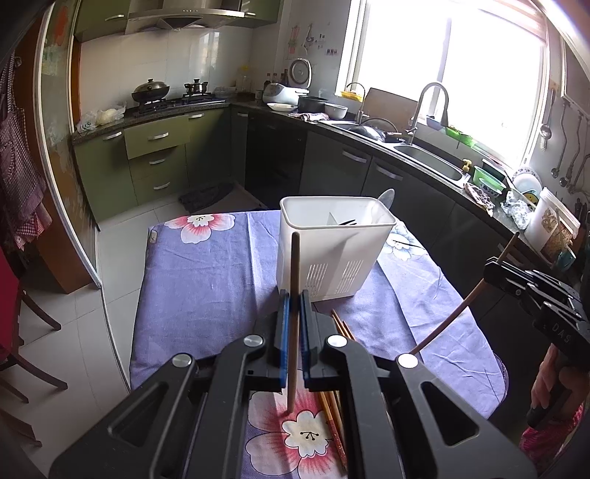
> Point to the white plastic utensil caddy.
(334, 254)
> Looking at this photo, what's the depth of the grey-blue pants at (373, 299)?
I can't see the grey-blue pants here.
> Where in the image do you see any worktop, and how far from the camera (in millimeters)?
(207, 280), 355mm
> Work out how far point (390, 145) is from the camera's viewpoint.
About 934mm
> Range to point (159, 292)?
About 320mm
